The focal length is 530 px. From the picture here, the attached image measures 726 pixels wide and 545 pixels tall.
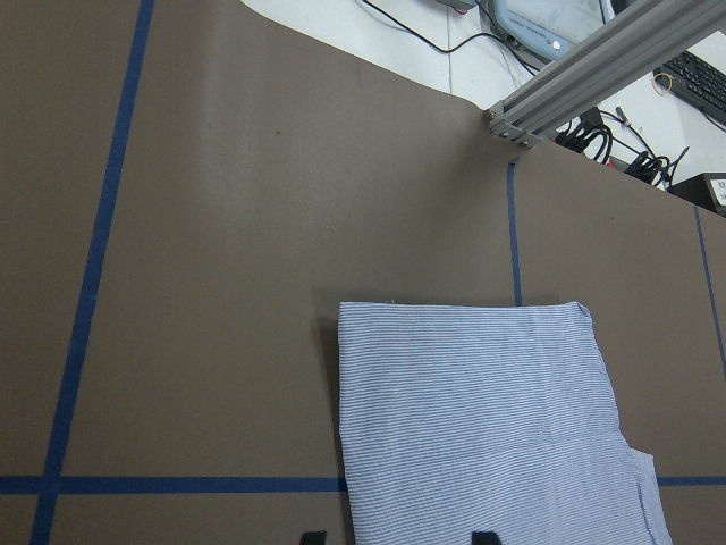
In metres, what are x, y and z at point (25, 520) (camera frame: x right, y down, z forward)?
(-0.191, 0.139, 0.296)

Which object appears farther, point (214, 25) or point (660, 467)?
point (660, 467)

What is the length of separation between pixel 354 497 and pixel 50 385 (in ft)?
0.729

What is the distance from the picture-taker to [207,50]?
0.443 m

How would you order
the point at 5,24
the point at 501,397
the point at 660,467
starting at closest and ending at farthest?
1. the point at 5,24
2. the point at 501,397
3. the point at 660,467

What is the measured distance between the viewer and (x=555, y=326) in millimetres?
568

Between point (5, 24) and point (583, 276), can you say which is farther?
point (583, 276)

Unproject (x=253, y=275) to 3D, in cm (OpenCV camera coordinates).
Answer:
(-8.5, 0.0, 40.9)

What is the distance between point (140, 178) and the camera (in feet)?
1.260

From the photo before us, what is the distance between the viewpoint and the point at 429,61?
0.748m

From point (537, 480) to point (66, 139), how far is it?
484 millimetres

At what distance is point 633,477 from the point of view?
0.560 metres

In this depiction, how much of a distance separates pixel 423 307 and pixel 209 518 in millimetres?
246

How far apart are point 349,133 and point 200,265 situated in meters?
0.199

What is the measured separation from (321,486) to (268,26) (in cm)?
39.9

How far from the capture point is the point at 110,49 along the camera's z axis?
1.313 feet

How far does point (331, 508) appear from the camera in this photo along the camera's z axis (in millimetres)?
389

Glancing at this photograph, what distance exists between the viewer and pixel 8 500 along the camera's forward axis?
0.968 feet

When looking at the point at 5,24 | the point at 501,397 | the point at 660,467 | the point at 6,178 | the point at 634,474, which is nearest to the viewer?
the point at 6,178

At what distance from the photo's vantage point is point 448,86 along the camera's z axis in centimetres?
75.4

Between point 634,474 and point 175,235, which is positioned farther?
point 634,474

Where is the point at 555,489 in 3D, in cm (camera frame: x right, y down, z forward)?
(18.2, 20.4, 50.2)

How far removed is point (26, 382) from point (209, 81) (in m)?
0.266
